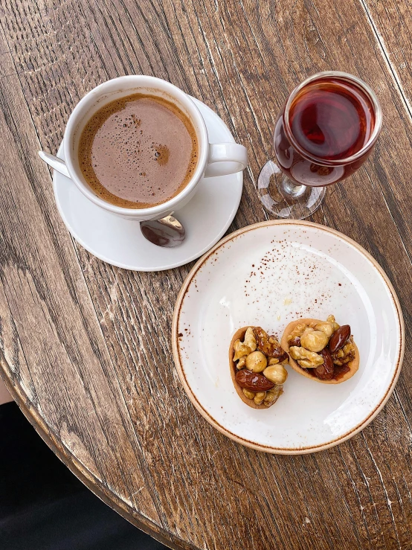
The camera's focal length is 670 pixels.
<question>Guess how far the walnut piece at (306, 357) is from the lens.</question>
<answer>53.5 cm</answer>
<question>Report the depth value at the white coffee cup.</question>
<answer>50.3 cm</answer>
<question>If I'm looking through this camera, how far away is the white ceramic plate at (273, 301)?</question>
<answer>56.8 cm</answer>
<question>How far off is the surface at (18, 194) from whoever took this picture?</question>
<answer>56.7 cm</answer>
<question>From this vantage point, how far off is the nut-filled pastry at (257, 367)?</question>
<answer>53.4 cm</answer>
